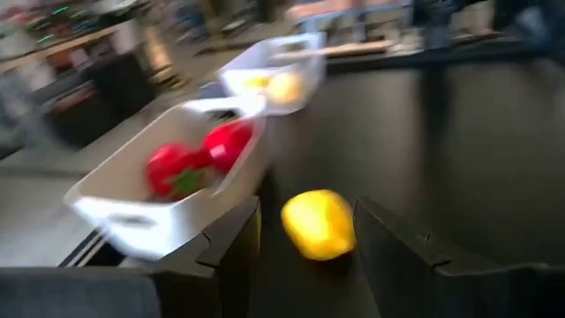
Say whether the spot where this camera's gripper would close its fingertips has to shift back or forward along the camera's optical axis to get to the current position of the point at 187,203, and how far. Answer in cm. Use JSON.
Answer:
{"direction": "forward", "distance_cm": 11.2}

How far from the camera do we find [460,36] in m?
0.55

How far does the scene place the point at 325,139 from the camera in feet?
1.30

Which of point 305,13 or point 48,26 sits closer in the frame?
point 305,13

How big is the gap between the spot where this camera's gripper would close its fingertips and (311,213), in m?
0.12

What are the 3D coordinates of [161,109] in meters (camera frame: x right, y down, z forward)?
(-1.328, -0.570, 3.093)

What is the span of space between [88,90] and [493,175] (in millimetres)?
3433

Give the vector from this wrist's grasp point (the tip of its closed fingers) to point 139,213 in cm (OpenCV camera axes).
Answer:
(-12.5, 2.2, 11.6)

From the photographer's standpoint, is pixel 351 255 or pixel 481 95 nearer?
pixel 351 255

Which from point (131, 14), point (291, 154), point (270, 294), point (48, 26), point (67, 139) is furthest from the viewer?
point (131, 14)

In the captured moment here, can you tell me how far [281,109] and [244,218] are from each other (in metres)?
0.41

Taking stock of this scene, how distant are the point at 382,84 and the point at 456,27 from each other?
0.18 m

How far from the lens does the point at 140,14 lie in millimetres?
3562

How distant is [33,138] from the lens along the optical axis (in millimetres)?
2958

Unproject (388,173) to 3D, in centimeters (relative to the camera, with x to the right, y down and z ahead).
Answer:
(11.5, 1.3, 31.4)

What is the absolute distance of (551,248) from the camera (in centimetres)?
21.1

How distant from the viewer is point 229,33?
192.27 inches

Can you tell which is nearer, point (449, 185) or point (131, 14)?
point (449, 185)

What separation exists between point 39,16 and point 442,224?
159.25 inches

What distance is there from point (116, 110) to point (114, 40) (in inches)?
37.98

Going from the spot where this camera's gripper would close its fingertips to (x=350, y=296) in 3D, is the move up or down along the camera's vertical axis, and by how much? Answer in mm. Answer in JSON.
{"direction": "down", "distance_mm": 81}

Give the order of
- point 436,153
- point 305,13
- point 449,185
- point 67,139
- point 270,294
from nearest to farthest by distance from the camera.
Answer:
point 270,294 < point 449,185 < point 436,153 < point 305,13 < point 67,139

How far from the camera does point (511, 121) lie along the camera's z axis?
1.126 ft

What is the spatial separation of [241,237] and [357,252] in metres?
0.19

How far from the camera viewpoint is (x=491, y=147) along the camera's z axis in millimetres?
313

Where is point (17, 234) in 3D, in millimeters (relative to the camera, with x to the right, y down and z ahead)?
(-1697, 463, 1799)

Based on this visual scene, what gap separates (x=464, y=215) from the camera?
9.82 inches
